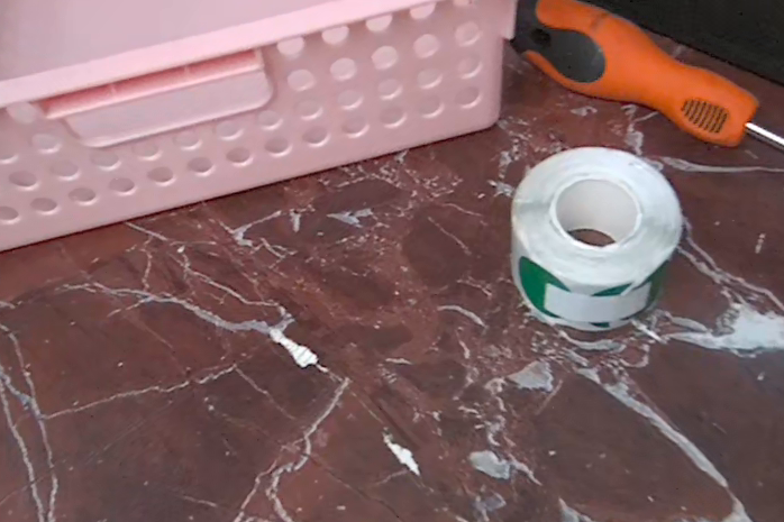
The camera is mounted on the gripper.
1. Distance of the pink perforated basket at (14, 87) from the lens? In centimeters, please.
23.1 cm.
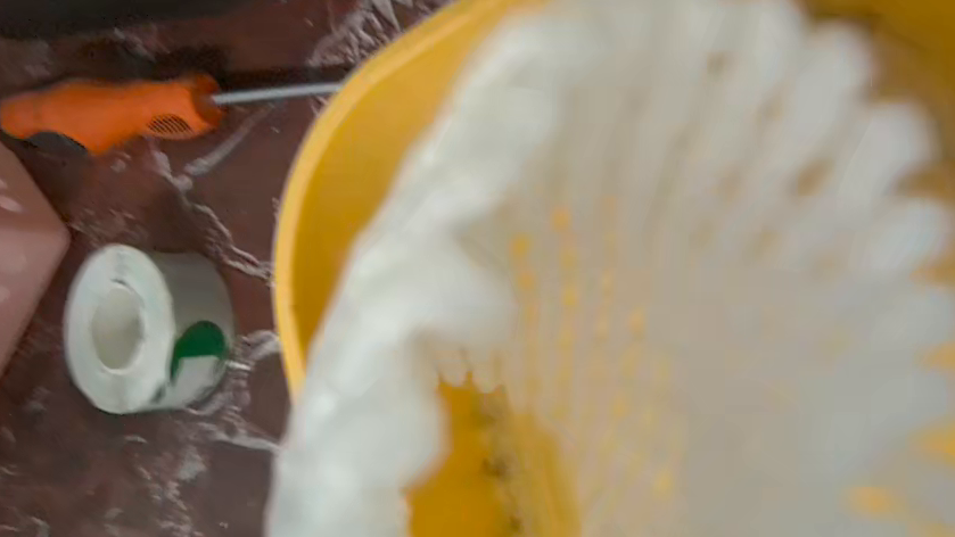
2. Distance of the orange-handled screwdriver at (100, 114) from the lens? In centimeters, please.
27.8 cm.
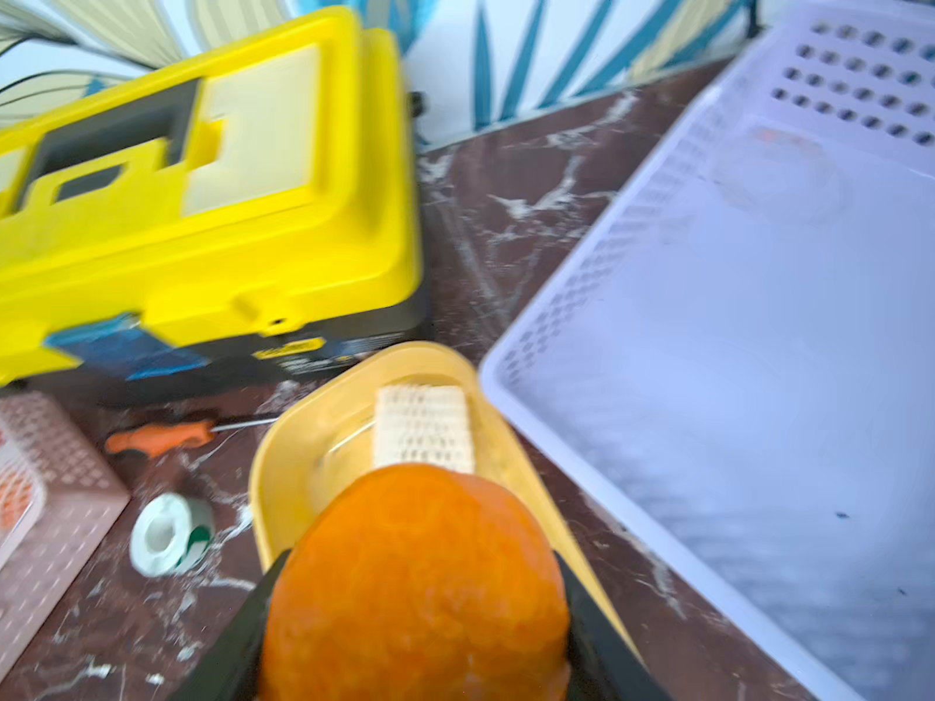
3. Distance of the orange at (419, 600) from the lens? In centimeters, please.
6.6 cm.
